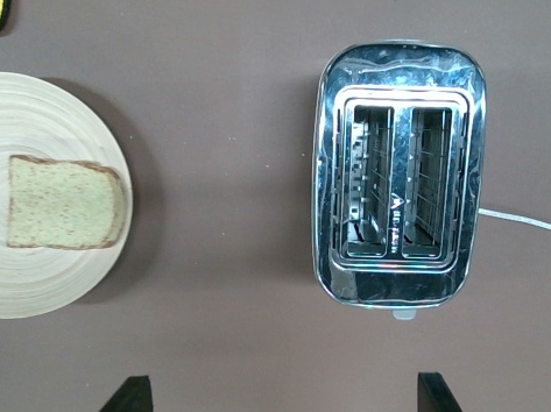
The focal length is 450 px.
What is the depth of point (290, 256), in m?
0.61
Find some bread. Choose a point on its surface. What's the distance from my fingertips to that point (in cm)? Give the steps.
Where the fingertips would meet: at (285, 382), depth ≈ 16.4 cm
Bread: at (68, 204), depth ≈ 58.0 cm
Forward = object depth − fingertip depth = 58.0 − 16.4 = 41.6 cm
Right of the fingertips ≈ -30.9 cm
Down from the fingertips ≈ -7.8 cm
Straight-line distance = √(forward² + right² + down²) = √(41.6² + (-30.9)² + (-7.8)²) = 52.4 cm
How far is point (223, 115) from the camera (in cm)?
57.9
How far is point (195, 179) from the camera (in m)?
0.60
